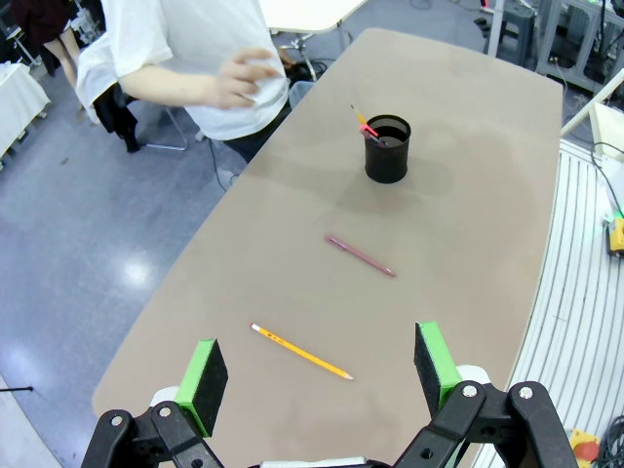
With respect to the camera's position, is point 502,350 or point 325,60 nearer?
point 502,350

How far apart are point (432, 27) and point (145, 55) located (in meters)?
2.686

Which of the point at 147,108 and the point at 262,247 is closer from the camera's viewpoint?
the point at 262,247

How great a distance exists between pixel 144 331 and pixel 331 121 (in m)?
0.579

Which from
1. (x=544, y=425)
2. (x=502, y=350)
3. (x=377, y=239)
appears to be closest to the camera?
(x=544, y=425)

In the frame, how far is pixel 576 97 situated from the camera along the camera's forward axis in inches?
72.27

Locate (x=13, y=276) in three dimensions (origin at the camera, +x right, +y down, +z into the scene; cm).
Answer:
(-225.8, 27.0, 194.3)

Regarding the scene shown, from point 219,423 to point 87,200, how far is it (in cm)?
228.2

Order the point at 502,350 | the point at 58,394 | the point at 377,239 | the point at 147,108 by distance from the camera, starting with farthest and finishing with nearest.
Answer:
the point at 147,108
the point at 58,394
the point at 377,239
the point at 502,350

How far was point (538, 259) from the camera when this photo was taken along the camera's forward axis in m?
0.534

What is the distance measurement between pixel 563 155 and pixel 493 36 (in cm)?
173.7

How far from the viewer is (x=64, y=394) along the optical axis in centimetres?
148.4

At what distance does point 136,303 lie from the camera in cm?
169.2

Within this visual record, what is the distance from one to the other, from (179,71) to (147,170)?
5.458 feet

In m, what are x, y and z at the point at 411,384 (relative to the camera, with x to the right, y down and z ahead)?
(0.143, 0.212, 0.477)

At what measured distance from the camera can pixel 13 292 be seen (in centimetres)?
187.1

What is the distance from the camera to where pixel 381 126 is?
2.011 ft

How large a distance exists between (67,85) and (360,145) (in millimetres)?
4337

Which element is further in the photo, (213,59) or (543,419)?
(213,59)

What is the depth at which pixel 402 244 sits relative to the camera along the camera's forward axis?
58.9cm

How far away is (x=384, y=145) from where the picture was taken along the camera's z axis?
57.3cm

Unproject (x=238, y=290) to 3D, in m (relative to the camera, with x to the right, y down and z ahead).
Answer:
(-0.130, 0.085, 0.591)

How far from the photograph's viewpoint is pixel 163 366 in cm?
54.1
